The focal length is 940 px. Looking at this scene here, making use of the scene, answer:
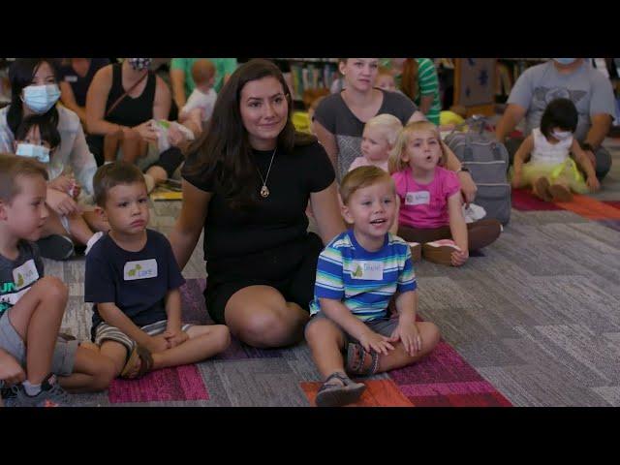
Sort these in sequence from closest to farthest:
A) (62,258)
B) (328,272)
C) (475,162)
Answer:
1. (328,272)
2. (62,258)
3. (475,162)

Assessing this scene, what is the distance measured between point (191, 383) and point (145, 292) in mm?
325

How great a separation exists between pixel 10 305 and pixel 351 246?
100 cm

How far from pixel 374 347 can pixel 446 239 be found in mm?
1546

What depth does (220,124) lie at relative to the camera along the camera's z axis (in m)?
3.01

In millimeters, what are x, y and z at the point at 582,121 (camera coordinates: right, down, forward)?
(1746, -710, 6051)

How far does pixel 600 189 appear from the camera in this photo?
19.0ft

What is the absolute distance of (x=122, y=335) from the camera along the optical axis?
2754mm

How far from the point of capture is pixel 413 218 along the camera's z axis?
429 cm

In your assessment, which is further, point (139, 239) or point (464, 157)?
point (464, 157)

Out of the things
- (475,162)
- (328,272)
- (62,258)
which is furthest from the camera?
(475,162)

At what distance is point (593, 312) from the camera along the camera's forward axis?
3.53m

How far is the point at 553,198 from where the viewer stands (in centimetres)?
542

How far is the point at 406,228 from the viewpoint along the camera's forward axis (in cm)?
428

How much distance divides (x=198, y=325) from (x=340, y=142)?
1633 millimetres

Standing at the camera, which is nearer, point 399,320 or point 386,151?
point 399,320

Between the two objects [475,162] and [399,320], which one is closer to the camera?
[399,320]

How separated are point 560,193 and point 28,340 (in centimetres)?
370

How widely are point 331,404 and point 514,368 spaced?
0.67 meters

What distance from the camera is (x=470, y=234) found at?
13.9 ft

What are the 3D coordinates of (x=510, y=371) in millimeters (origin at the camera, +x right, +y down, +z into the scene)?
(620, 431, 2928)

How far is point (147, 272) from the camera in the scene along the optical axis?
9.43 ft

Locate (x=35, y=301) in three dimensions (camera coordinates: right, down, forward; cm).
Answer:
(-71, 18, 243)
